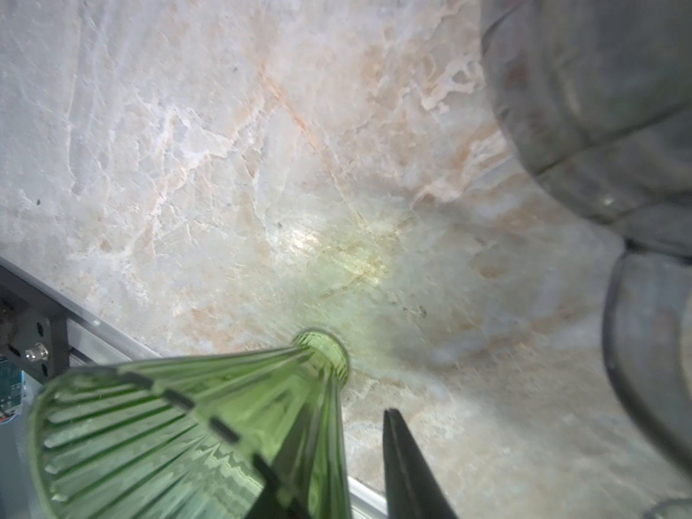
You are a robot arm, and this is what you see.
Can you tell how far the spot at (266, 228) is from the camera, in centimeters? Estimated at 12.9cm.
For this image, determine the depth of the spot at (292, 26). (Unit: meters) It's roughly 0.104m from the lens.
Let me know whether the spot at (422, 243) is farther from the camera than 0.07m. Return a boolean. True
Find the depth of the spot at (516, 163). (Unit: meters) It's roughly 0.091m from the lens.
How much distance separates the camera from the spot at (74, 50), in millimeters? I'd estimate 141mm.
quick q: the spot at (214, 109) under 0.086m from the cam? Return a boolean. False
